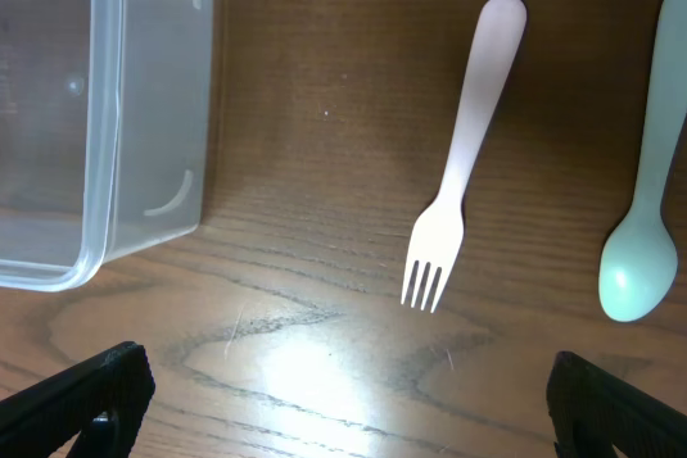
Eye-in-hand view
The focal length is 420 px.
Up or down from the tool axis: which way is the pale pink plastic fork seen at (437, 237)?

down

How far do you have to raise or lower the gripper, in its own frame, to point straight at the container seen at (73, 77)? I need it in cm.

up by 5.2 cm

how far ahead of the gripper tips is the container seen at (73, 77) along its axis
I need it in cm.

roughly 18.2 cm

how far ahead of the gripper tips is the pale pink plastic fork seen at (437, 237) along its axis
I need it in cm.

roughly 12.5 cm

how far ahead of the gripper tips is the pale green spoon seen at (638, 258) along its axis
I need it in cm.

roughly 10.4 cm

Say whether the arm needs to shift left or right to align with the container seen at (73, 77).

left

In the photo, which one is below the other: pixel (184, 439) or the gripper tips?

pixel (184, 439)

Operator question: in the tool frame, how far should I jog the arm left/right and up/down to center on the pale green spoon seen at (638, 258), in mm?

right by 141 mm, down by 24 mm

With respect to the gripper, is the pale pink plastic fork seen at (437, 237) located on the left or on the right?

right

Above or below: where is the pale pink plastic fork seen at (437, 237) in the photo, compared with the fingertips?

above

